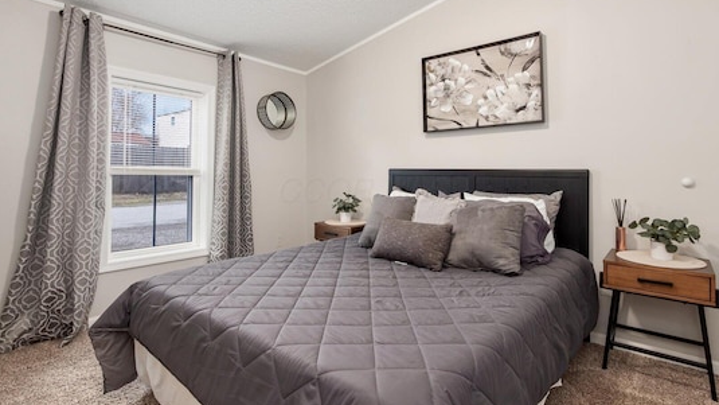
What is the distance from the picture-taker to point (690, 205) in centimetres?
215

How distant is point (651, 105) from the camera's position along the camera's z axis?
7.33 feet

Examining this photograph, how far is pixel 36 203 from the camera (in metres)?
2.49

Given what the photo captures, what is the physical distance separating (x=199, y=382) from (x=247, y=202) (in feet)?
7.80

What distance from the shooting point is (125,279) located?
10.0 feet

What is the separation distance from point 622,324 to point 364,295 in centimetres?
183

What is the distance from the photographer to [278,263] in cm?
223

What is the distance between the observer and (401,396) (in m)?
0.94

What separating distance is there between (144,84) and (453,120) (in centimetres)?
257

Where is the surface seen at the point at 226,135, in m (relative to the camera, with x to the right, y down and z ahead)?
(-1.22, -0.62, 3.45)

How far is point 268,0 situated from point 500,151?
2.11m

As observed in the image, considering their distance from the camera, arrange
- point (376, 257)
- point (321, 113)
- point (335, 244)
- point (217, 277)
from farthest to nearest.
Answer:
point (321, 113) → point (335, 244) → point (376, 257) → point (217, 277)

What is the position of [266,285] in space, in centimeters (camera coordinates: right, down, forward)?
(-44, 39, 180)

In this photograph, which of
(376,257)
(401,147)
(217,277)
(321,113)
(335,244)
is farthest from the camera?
(321,113)

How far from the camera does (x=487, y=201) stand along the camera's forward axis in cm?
237

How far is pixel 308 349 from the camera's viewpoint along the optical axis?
1.17 m

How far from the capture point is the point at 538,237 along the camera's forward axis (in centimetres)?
220

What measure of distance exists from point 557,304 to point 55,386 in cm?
257

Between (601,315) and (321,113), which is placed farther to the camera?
(321,113)

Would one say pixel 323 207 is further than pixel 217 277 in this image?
Yes

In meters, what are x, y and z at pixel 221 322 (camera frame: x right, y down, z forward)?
(-0.51, 0.44, 1.40)

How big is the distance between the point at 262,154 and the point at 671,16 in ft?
11.1

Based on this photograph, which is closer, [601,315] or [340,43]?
[601,315]
